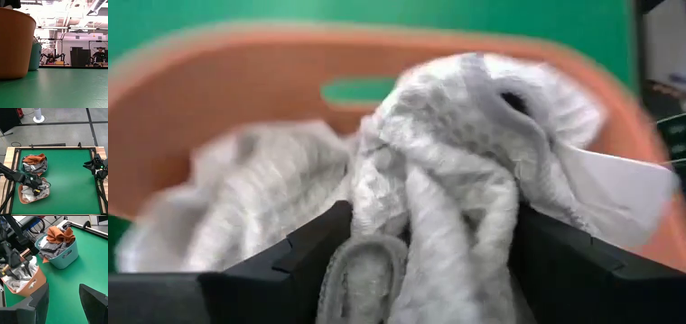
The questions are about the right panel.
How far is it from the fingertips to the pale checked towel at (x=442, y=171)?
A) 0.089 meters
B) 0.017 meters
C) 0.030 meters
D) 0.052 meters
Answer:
C
